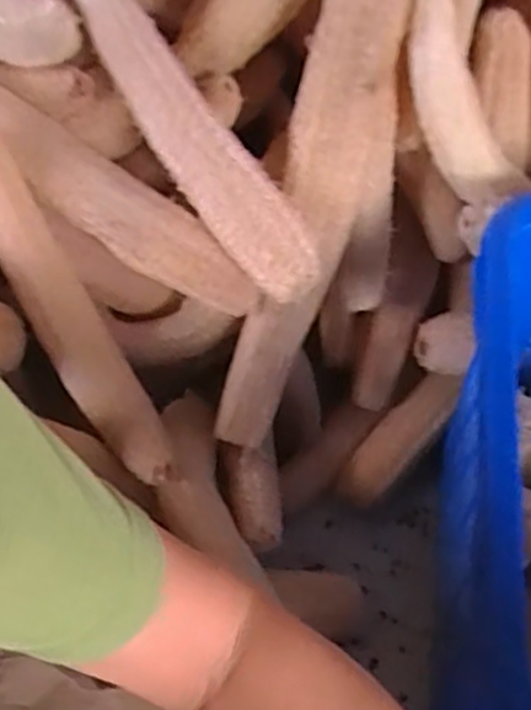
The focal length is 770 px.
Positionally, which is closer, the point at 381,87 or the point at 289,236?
the point at 289,236

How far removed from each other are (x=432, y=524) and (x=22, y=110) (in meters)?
0.688

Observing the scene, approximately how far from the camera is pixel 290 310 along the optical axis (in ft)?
2.734

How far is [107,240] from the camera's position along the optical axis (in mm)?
760

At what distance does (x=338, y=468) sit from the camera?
3.283 feet

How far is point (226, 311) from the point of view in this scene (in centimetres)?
79.9

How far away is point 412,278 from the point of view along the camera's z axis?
971mm

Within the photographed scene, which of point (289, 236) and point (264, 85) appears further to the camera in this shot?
point (264, 85)

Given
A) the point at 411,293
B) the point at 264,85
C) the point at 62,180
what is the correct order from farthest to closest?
the point at 264,85
the point at 411,293
the point at 62,180

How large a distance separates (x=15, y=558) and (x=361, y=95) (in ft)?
2.259

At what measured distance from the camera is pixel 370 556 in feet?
3.210

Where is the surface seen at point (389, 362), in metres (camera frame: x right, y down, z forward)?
(0.156, 0.010, 0.992)

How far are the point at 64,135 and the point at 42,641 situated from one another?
0.593 meters

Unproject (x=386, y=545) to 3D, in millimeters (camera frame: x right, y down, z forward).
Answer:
(152, 241, 985)

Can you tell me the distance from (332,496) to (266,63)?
58.4 cm

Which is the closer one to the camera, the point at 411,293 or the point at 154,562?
the point at 154,562

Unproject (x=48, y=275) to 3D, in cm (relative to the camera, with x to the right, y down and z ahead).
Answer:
(-21.3, -7.9, 74.8)

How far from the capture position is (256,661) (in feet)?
1.055

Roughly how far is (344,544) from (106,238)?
19.50 inches

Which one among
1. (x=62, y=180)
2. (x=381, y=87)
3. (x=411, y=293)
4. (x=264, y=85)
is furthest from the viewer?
(x=264, y=85)

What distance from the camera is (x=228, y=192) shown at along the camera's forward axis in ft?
2.483

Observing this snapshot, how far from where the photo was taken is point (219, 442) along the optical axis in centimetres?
87.4

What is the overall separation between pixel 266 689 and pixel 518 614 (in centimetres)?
32.7
